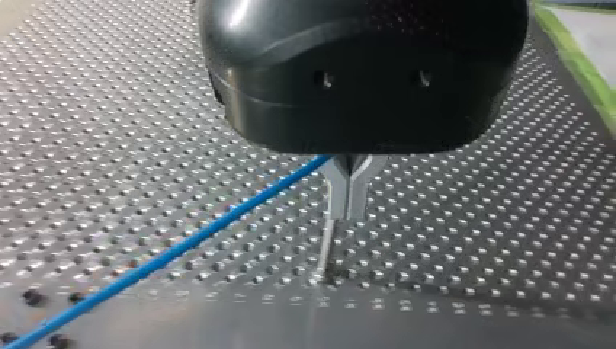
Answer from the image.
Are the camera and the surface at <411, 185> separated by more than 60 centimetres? No.
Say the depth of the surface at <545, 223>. 39.4 centimetres.
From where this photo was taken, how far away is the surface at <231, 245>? 34.7 centimetres.
